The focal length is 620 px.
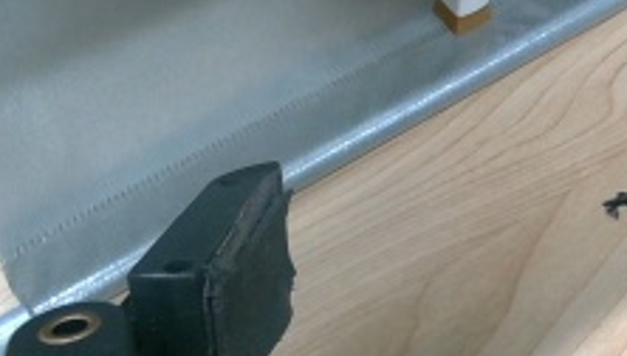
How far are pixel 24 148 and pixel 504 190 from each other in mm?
155

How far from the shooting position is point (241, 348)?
8.7 cm

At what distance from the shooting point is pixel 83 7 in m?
0.245

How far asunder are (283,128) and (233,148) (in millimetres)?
17

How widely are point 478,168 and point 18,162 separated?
0.483 ft

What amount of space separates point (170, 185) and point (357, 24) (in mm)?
86

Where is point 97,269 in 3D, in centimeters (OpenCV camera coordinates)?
(-6.1, 2.7, 19.0)

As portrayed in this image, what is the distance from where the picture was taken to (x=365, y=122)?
0.203 m

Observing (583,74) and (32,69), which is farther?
(32,69)

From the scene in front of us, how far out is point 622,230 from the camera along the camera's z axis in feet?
0.579

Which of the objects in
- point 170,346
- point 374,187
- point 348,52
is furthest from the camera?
point 348,52

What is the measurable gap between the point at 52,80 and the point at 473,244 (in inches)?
6.04

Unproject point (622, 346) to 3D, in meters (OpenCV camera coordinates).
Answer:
(0.088, 0.048, 0.160)

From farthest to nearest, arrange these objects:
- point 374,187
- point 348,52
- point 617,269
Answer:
point 348,52, point 374,187, point 617,269

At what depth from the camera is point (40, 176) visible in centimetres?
21.2

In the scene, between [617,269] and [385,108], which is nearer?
[617,269]

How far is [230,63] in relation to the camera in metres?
0.224

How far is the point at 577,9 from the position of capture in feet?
0.707

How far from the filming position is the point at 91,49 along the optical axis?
9.24 inches

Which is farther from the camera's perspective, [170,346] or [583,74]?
[583,74]

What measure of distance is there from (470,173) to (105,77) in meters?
0.129

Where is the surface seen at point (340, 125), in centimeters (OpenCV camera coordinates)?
(1.0, -1.7, 20.4)

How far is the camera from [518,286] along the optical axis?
0.173 meters
